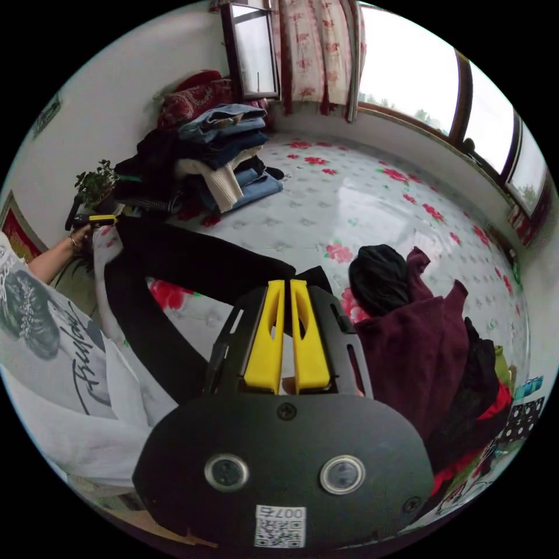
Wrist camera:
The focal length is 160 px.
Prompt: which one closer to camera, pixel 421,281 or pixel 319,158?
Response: pixel 421,281

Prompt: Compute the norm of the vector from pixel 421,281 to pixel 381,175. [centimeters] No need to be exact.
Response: 88

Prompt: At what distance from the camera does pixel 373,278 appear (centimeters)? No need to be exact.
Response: 44

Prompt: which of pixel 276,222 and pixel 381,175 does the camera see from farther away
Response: pixel 381,175

